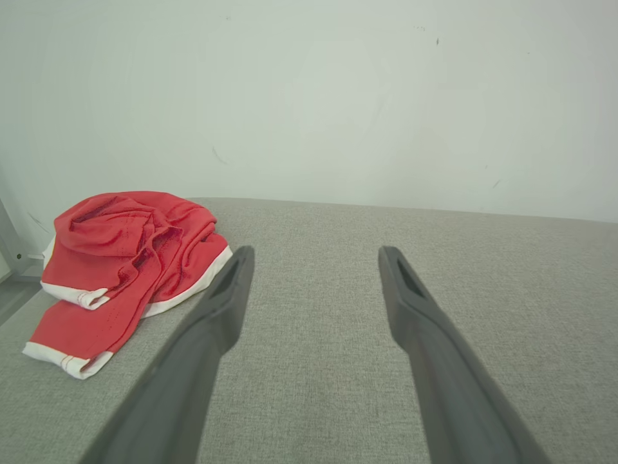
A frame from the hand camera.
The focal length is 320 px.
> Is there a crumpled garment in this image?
Yes.
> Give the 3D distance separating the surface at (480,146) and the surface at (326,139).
The estimated distance from the surface at (326,139) to the surface at (480,146) is 288 millimetres.
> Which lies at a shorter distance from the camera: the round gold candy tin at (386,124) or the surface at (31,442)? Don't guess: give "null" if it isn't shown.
null
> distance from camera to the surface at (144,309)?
In this image, the depth of the surface at (144,309) is roughly 260 millimetres.
